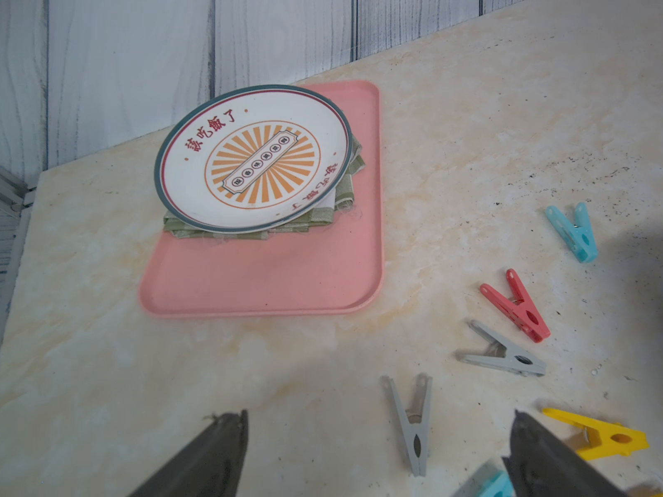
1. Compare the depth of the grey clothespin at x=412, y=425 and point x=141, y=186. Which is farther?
Point x=141, y=186
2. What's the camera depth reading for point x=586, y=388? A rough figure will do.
7 inches
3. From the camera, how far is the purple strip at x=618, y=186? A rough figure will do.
The camera can't see the purple strip from here.
